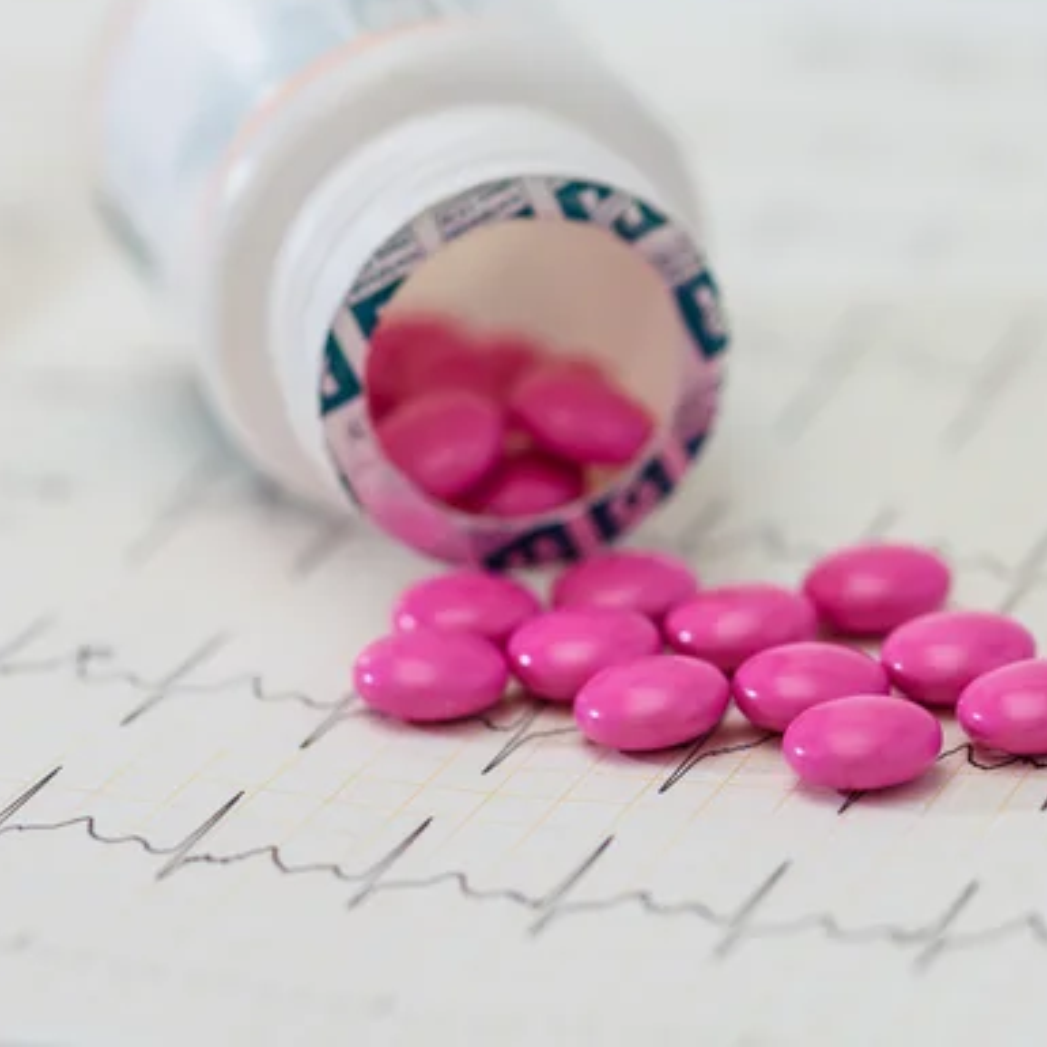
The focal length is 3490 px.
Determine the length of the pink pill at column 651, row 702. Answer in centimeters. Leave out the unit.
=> 1.0
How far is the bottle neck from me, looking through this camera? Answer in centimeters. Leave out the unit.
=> 23.7
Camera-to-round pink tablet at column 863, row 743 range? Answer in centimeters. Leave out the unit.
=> 21.9
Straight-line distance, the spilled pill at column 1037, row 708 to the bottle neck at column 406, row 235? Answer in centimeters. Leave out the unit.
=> 5.4
